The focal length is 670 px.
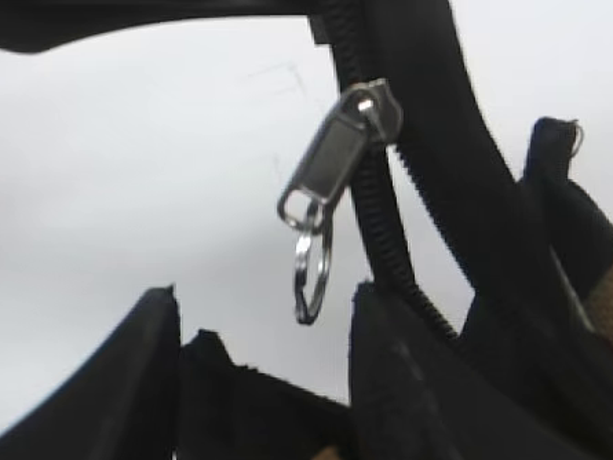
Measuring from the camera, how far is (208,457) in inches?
5.87

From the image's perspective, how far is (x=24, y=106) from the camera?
466 mm

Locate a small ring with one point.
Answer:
[309, 274]

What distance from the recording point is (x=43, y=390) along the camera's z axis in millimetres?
345

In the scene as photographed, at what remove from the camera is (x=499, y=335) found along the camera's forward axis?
139mm

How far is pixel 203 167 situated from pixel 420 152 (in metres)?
0.306

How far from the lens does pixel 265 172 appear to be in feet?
1.310

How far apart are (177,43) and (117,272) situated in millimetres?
188

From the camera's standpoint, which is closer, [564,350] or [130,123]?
[564,350]

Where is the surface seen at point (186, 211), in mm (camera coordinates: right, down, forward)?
(-70, -11, 393)

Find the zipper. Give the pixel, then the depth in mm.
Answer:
[380,171], 118 mm

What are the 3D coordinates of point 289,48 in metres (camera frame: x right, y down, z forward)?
(-0.011, -0.123, 0.456)

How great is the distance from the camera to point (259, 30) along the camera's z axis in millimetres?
471

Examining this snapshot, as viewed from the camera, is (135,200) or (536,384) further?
(135,200)

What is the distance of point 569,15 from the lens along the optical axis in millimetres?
430

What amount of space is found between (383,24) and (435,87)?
0.55 inches

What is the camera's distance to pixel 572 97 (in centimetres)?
39.5

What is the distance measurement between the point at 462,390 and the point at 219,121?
14.22 inches

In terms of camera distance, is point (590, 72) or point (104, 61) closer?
point (590, 72)
